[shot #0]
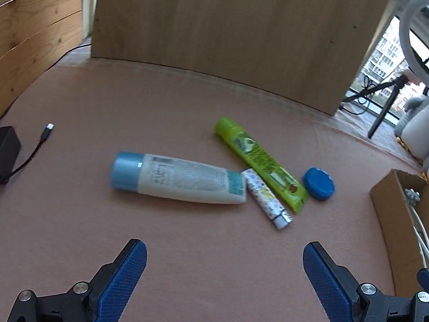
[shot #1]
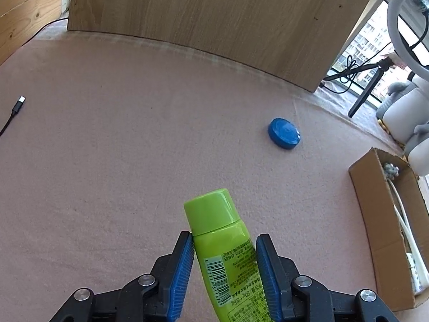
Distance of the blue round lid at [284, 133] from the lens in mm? 298 millimetres.
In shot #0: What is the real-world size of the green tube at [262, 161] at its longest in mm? 155 millimetres.
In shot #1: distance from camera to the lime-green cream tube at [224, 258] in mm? 108 millimetres.
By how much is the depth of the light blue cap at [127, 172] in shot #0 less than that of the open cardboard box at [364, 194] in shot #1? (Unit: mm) 97 millimetres.
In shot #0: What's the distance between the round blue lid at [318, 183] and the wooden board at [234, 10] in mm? 322 millimetres.
